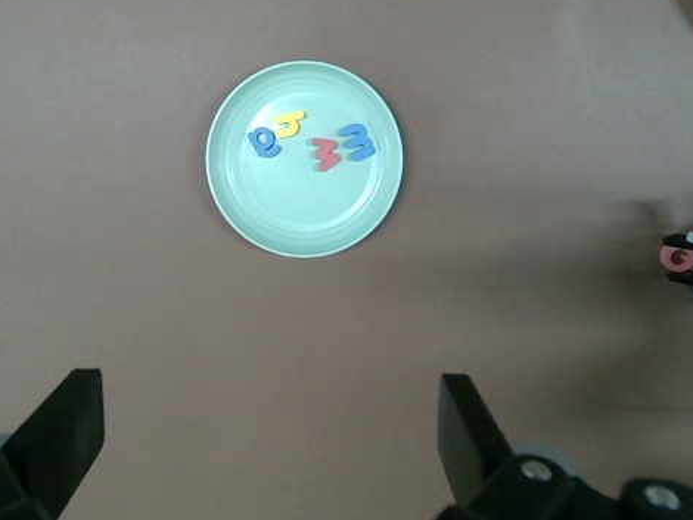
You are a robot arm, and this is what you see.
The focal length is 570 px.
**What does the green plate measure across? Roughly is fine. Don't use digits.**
twenty centimetres

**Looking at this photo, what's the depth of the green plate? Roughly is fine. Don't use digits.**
sixty centimetres

